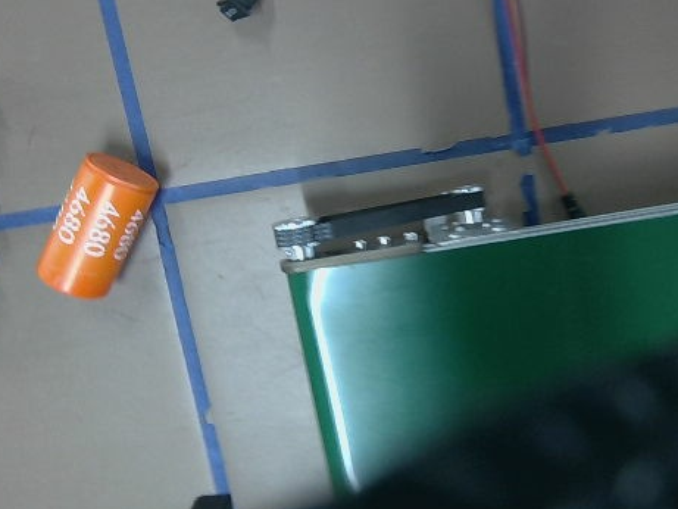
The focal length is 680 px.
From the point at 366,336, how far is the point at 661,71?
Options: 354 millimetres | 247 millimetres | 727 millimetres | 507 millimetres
247 millimetres
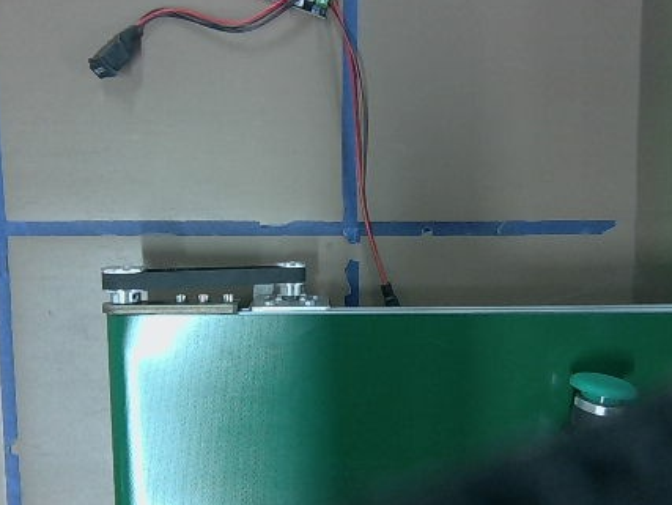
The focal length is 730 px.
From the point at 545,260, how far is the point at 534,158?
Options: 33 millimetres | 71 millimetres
71 millimetres
